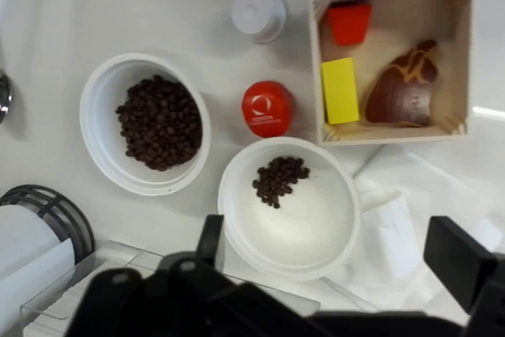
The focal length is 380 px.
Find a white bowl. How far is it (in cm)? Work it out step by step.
Position in the image: (126, 68)
Opposite edges: (98, 67), (190, 182)
Size in pixels = √((190 − 98)² + (182 − 67)²) = 147 px
Actual size ≈ 15.3 cm
Distance from the camera = focal length × actual size / size in pixels = 380 × 15.3 / 147 = 39.6 cm
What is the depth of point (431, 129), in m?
0.36
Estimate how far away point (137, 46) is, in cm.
43.5
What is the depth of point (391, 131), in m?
0.37
